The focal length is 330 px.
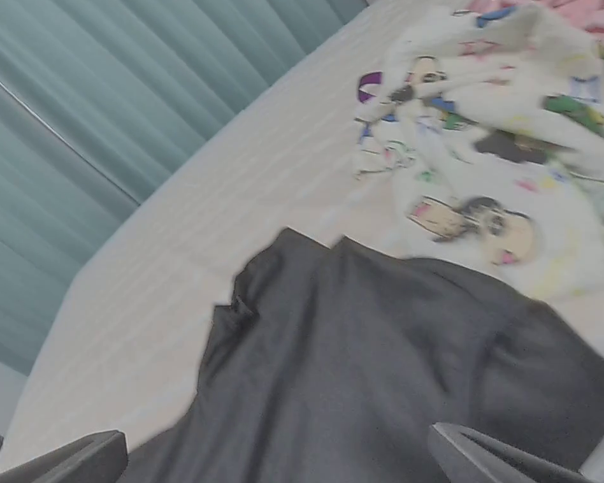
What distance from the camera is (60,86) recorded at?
3.581 ft

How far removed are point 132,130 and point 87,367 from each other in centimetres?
113.0

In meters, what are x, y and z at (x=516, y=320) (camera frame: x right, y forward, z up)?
(0.099, 0.136, -0.034)

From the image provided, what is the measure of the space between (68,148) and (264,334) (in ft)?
4.812

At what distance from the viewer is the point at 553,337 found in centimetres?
12.9

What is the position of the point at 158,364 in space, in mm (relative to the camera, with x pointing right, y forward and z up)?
(-162, 338, -139)

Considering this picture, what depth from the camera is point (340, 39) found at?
843mm

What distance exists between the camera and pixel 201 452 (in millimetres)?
209

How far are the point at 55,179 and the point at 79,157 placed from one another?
0.172 m

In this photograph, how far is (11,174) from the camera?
118.3 centimetres

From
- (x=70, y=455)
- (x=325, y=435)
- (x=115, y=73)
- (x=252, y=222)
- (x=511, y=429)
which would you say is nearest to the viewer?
(x=70, y=455)

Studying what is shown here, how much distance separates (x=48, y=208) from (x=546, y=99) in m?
1.786

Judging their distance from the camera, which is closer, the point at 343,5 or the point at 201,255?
the point at 201,255

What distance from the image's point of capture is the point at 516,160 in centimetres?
17.5

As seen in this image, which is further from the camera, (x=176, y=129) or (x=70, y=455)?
(x=176, y=129)

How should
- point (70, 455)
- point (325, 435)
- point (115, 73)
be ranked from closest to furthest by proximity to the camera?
point (70, 455)
point (325, 435)
point (115, 73)

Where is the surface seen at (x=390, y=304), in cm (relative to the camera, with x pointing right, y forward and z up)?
(5.4, 19.7, -3.8)

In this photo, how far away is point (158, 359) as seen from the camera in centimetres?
34.3

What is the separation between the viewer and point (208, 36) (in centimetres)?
118.5

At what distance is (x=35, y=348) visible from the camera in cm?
169.9

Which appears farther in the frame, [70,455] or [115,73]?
[115,73]

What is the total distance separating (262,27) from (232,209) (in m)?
1.107

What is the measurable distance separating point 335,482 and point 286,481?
1.28 inches
